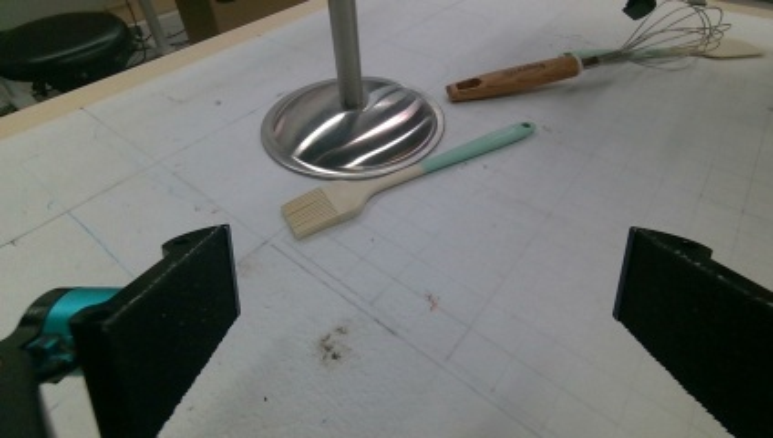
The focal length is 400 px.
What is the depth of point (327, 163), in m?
0.280
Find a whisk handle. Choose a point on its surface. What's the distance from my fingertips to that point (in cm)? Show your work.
Where the fingertips would meet: at (420, 245), depth ≈ 11.4 cm
Whisk handle: at (500, 83), depth ≈ 34.0 cm
Ahead = object depth − fingertip depth = 34.0 − 11.4 = 22.6 cm
Right of the fingertips ≈ 8.8 cm
Down from the fingertips ≈ -12.4 cm
Total distance = √(ahead² + right² + down²) = √(22.6² + 8.8² + (-12.4)²) = 27.2 cm
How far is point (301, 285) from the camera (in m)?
0.216
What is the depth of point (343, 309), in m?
0.205
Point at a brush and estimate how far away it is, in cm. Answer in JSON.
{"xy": [330, 205], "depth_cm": 25.1}
